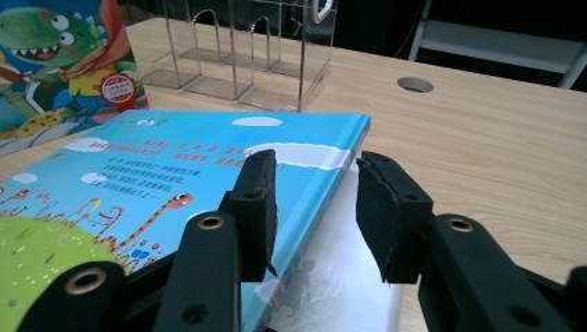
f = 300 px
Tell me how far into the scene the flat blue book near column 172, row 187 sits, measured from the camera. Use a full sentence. In camera coordinates, the flat blue book near column 172, row 187 has a depth of 185 mm.
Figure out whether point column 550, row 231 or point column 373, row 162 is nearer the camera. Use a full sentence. Between point column 373, row 162 and point column 550, row 231, the one that comes first in depth is point column 373, row 162.
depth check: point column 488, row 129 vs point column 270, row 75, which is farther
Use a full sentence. Between point column 488, row 129 and point column 270, row 75, the greater distance from the camera belongs to point column 270, row 75.
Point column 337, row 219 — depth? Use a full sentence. The range from the camera to point column 337, row 219 is 186 mm.
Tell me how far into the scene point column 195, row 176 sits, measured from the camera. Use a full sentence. From the lens, point column 195, row 176 is about 189 mm away.
